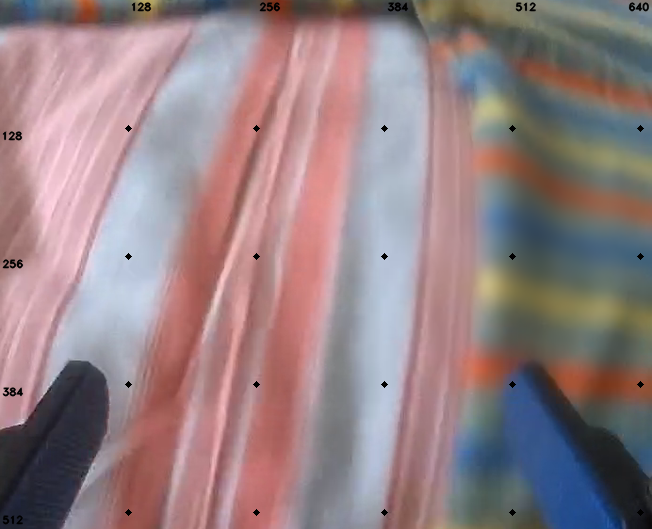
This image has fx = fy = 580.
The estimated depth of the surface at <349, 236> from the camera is 7.5 inches.
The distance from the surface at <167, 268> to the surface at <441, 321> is 3.4 inches.
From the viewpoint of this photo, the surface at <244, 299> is 6.8 inches away.
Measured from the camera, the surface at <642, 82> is 10.9 inches away.
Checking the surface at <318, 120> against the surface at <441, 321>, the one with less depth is the surface at <441, 321>.
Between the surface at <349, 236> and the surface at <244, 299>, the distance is 1.7 inches.
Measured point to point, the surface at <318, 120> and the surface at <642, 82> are 7.6 inches apart.
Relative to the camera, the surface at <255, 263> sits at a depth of 7.1 inches.
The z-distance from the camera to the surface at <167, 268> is 6.8 inches.
